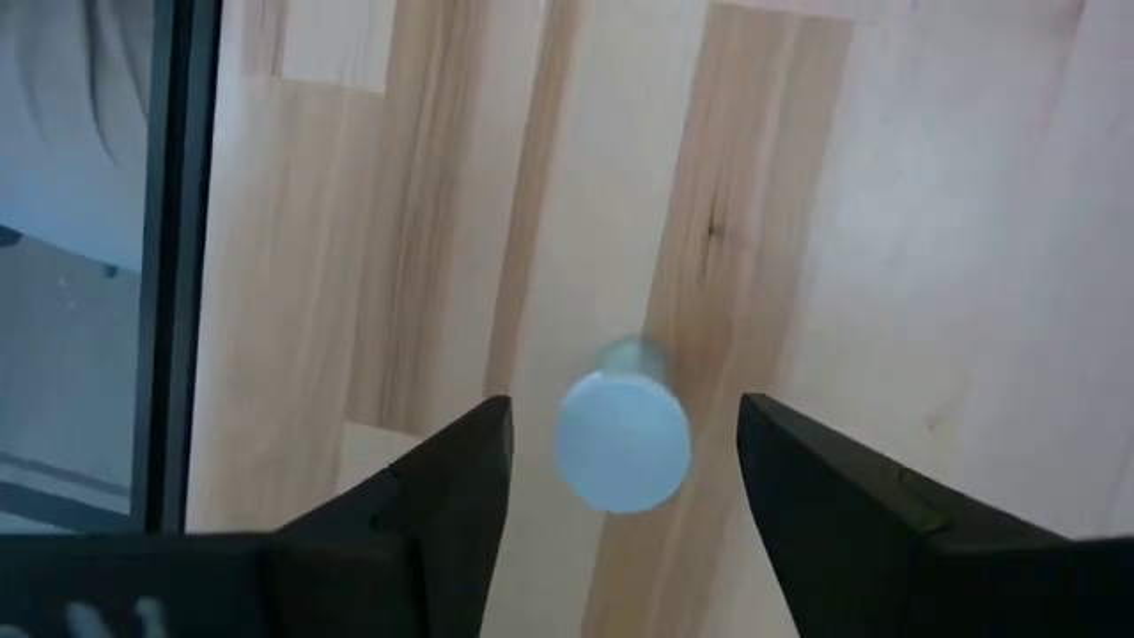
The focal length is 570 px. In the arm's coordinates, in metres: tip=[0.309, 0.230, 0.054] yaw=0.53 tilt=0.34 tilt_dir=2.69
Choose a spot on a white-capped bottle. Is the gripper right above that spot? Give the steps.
White-capped bottle: at (622, 442)
Where the gripper would land: (630, 418)
Offset right in the image ≈ -0.002 m
Offset up in the image ≈ -0.003 m
Image right, in the arm's axes = (cos(yaw), sin(yaw)) = (cos(0.53), sin(0.53)) = (0.863, 0.506)
Image up, in the arm's axes = (-sin(yaw), cos(yaw)) = (-0.506, 0.863)
Move = offset right × image right + offset up × image up = -0.002 × (0.863, 0.506) + (-0.003) × (-0.506, 0.863) = (0.000, -0.004) m
Goal = tip + move = (0.309, 0.230) + (0.000, -0.004) = (0.309, 0.226) m
Length of the move = √(0.000² + (-0.004)²) = 0.004 m
Lined up (within 0.02 m)? 0.004 < 0.02, so yes
